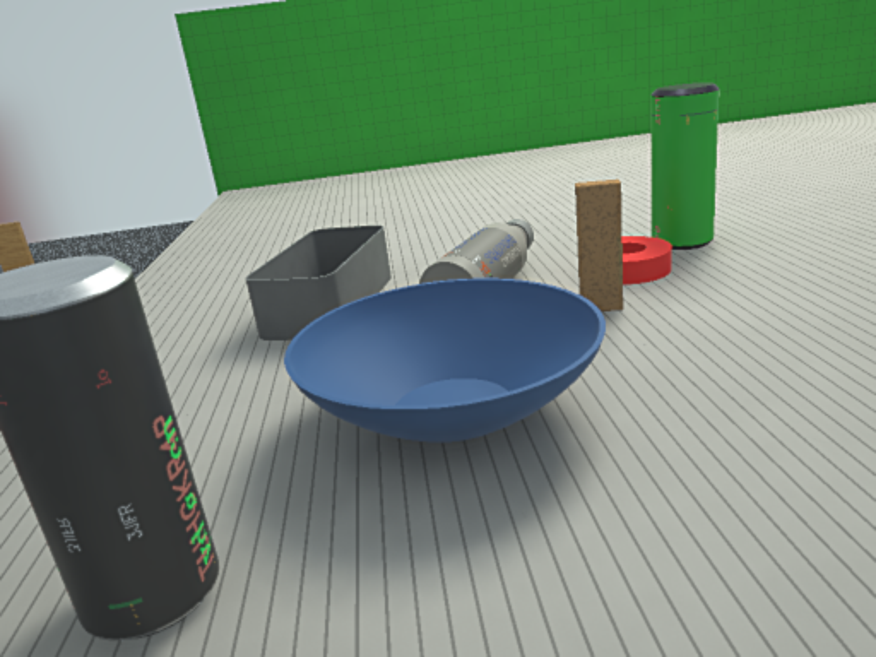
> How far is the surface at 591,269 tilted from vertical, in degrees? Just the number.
0
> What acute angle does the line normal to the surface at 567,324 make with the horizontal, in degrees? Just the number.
39
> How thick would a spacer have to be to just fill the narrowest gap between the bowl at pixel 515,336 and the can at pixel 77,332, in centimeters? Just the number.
6.3
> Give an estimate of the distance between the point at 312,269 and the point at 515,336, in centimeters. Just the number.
27.1
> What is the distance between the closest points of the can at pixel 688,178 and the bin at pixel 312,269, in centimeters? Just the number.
23.7
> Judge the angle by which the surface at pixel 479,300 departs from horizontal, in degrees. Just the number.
54
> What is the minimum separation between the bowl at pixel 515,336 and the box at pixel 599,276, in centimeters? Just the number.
7.4
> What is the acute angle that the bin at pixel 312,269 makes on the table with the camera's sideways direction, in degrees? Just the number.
78
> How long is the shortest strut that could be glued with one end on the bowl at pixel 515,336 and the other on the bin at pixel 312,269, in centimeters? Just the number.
7.2
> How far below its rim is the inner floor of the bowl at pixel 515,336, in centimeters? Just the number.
4.6
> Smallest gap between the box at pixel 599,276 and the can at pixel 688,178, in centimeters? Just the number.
13.1
